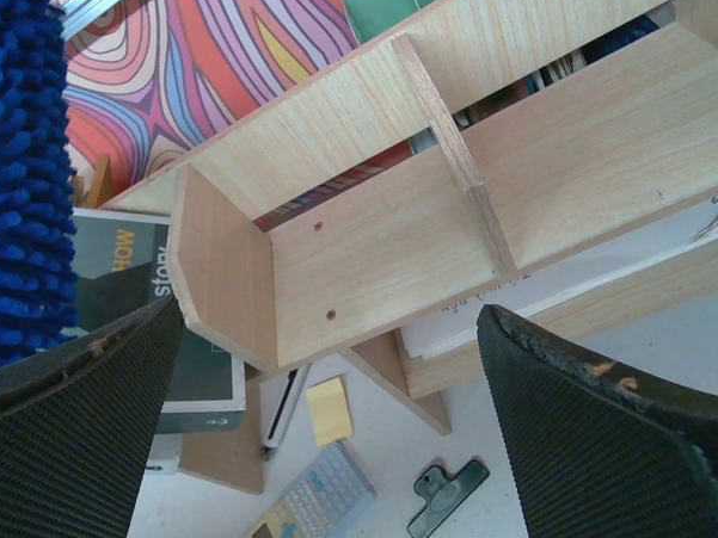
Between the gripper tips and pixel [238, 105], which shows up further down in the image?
The gripper tips are further down in the image.
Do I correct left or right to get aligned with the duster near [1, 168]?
Left, no doubt.
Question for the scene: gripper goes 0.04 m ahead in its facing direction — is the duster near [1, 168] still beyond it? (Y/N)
Y
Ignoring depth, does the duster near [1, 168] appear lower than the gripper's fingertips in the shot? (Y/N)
N.
